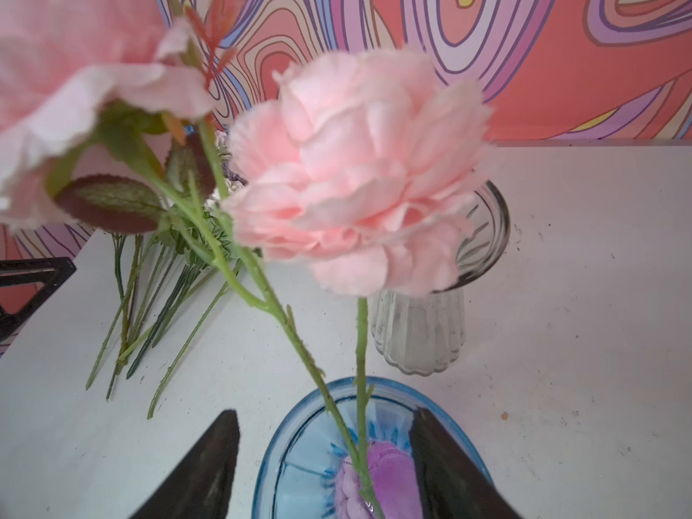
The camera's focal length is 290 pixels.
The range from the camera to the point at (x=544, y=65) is 429mm.
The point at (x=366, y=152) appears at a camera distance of 73mm.
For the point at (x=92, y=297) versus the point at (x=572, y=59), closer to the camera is the point at (x=572, y=59).
